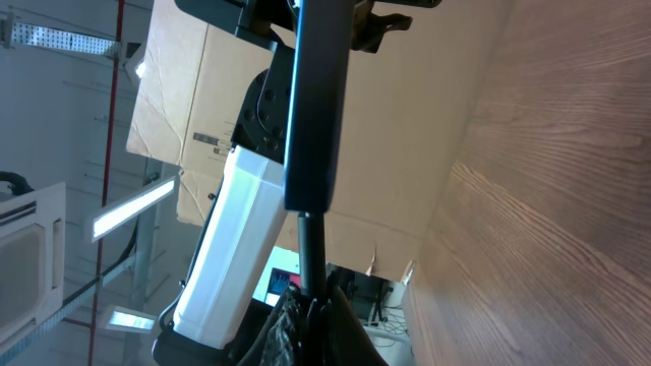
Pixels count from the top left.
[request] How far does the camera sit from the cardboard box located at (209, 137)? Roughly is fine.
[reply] 0.85 m.
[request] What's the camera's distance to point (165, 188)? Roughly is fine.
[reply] 3.22 m.
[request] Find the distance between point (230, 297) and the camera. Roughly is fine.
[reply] 0.27 m.
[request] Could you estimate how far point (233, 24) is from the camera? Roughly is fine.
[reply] 0.22 m.
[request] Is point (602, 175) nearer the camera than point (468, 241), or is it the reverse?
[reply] Point (602, 175).
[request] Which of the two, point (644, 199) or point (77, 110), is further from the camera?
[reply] Point (77, 110).
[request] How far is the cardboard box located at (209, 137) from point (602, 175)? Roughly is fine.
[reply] 0.78 m.
